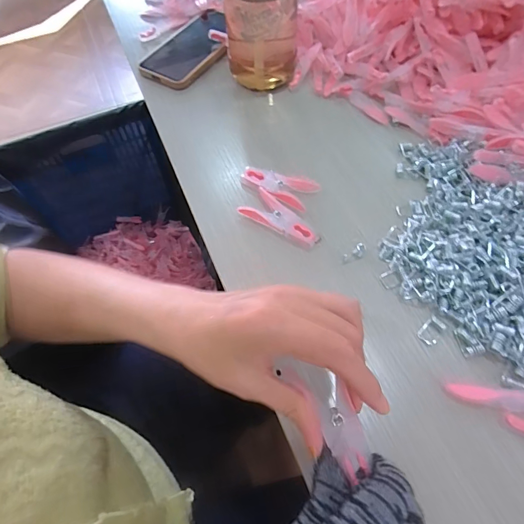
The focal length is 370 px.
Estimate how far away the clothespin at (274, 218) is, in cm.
34.8
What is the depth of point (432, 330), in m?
0.290
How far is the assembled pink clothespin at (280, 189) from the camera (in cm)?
37.2
